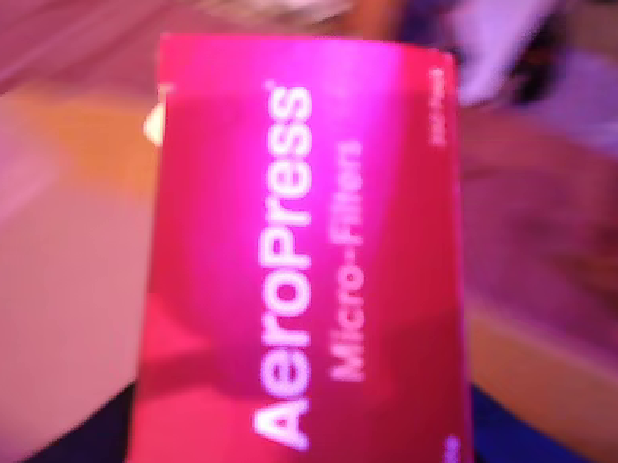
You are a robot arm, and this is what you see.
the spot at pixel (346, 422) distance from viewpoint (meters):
0.075
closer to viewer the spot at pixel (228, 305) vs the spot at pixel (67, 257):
spot at pixel (228, 305)
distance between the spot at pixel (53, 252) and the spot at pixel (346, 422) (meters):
0.333
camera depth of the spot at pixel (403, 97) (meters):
0.085
